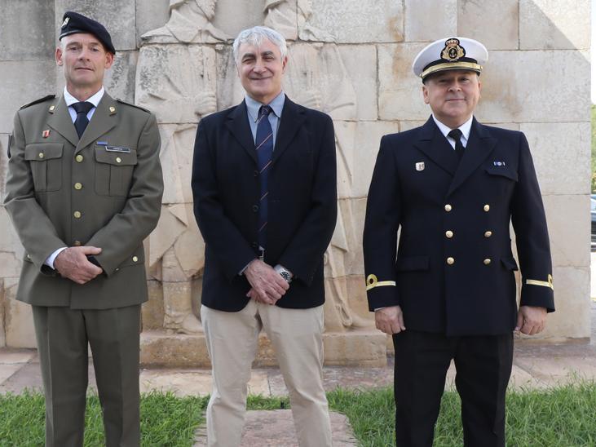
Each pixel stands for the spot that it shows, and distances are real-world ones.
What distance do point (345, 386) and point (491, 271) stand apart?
6.93 feet

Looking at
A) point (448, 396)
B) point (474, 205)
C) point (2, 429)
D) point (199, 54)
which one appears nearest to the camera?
point (474, 205)

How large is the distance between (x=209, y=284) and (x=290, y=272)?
1.18ft

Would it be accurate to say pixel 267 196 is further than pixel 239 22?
No

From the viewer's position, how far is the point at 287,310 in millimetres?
2735

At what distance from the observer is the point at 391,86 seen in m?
5.32

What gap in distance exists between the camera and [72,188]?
2.76 meters

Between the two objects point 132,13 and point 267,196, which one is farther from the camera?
point 132,13

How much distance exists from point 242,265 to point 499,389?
3.58 ft

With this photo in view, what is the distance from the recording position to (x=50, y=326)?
275 cm

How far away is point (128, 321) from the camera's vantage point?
112 inches

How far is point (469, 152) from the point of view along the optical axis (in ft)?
8.70

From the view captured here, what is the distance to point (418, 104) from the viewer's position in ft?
17.6

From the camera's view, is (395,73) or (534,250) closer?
(534,250)

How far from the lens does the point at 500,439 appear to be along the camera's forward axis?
2.66 meters

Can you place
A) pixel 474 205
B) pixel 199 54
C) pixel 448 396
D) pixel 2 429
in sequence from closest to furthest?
pixel 474 205, pixel 2 429, pixel 448 396, pixel 199 54

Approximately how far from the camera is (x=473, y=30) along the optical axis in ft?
18.5

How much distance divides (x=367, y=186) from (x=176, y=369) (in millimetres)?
2011

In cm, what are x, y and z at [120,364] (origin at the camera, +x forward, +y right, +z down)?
(281, -76, 60)

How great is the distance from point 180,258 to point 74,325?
2198 mm

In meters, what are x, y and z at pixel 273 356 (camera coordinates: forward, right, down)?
(4.96, -0.18, 0.99)

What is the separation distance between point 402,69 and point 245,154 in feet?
9.47

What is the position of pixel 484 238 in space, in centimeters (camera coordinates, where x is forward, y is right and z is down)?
(261, 71, 6)
